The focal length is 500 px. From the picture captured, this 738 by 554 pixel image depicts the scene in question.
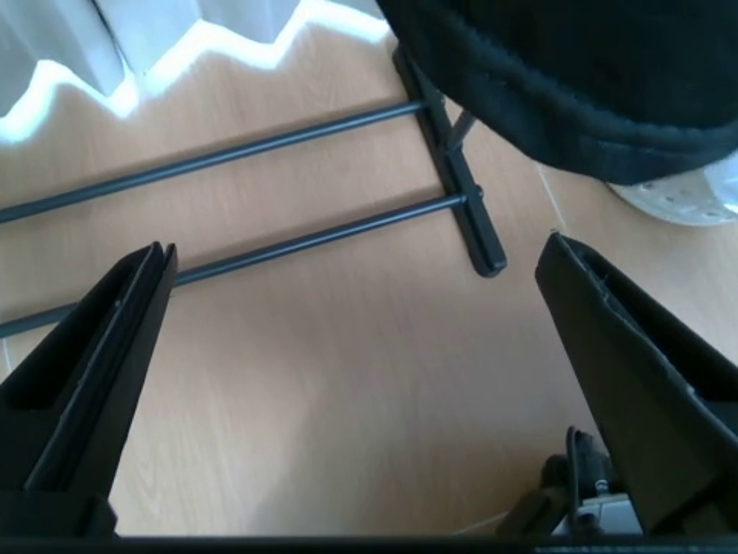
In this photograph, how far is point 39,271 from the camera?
69.6cm

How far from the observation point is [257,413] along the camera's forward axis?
69.2 cm

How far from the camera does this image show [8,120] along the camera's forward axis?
74.1 cm

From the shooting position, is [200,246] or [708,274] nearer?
[200,246]

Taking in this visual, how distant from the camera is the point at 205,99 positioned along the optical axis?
0.800 m

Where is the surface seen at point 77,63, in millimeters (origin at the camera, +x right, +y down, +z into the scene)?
(-418, -307, 679)

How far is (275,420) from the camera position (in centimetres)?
69.4

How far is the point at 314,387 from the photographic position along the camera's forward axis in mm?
713

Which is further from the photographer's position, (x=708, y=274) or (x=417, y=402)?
(x=708, y=274)

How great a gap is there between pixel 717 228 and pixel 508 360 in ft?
1.408

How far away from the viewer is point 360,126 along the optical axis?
0.814 m

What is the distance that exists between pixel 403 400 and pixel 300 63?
57.4 centimetres

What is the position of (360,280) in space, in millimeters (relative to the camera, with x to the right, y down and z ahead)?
(-14, 6, 761)

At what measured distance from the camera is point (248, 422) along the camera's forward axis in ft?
2.256

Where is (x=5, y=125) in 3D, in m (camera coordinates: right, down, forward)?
(-0.578, -0.242, 0.739)

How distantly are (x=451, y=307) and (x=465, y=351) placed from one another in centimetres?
6.9

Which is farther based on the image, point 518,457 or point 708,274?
point 708,274

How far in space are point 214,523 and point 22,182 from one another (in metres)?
0.586

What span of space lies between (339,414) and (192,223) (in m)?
0.360

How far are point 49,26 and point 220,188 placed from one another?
0.307 meters

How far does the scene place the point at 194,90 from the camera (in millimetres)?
802
